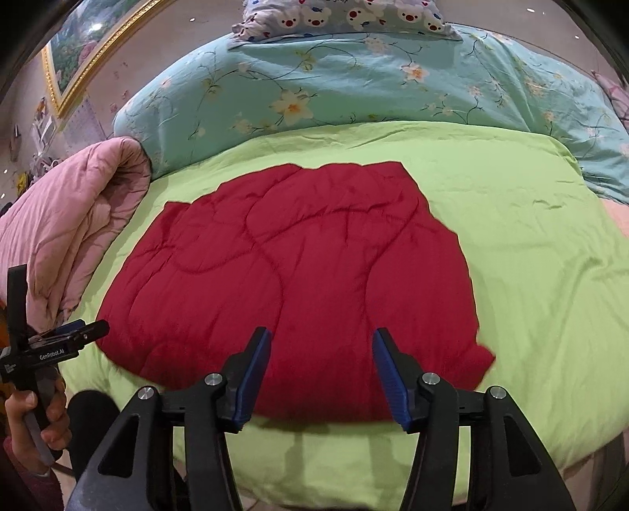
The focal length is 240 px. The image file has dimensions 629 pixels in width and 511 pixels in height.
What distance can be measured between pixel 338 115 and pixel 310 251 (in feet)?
1.63

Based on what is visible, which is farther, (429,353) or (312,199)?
(312,199)

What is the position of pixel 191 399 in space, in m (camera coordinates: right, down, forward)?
(-0.041, 0.042, 0.062)

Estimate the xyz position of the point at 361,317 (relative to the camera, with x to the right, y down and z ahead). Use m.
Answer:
(0.029, 0.032, 0.160)

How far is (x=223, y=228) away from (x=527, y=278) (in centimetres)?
36.7

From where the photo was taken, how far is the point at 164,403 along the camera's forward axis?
62 millimetres

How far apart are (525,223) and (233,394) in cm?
40.0

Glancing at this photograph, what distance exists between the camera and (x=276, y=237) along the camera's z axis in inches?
8.95

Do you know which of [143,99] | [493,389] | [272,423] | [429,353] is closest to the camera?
[493,389]

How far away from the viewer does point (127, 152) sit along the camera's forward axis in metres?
0.54

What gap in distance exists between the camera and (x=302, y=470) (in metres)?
0.16

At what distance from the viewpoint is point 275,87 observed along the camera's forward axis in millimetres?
468

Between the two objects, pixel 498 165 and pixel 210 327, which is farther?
pixel 498 165

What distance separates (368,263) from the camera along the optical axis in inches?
7.28

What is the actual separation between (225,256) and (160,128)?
0.68m

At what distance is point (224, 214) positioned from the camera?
0.29m

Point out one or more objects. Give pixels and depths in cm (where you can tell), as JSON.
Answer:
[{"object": "pink quilt", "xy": [66, 224]}, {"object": "bear-print pillow", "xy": [346, 15]}, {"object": "red quilted garment", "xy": [298, 275], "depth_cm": 18.8}, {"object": "teal floral duvet", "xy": [374, 86], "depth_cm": 45.1}, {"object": "lime-green bed cover", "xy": [530, 256]}]

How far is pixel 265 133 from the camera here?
580 mm
